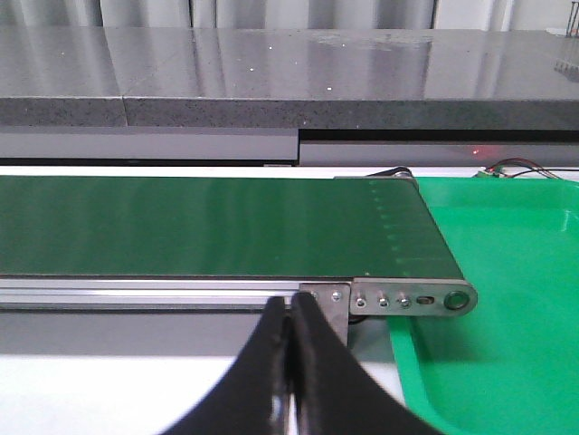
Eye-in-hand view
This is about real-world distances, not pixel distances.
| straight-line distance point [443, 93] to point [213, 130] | 0.306m. |
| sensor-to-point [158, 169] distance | 0.614m. |
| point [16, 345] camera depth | 0.337m. |
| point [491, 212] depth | 0.494m. |
